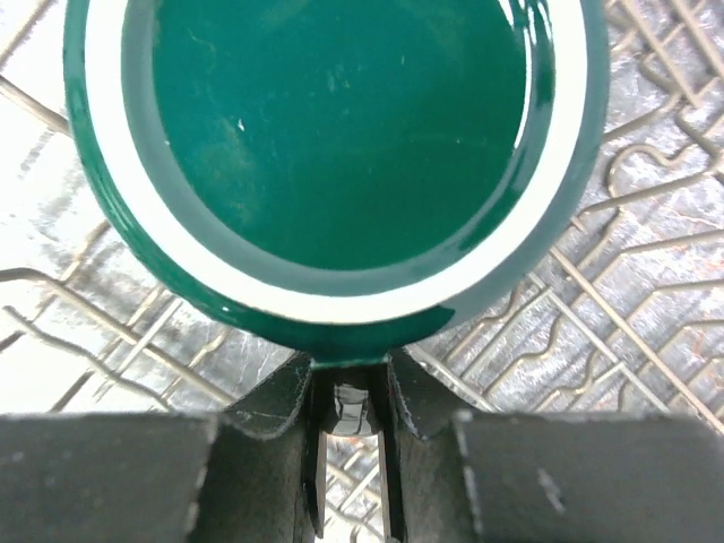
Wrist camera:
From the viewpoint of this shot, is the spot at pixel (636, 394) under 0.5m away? yep
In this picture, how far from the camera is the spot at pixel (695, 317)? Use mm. 223
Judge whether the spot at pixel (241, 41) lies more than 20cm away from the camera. nope
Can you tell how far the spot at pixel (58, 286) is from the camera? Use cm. 17.3
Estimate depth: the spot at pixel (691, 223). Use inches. 8.2
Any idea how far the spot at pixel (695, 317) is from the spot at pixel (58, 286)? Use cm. 29.5
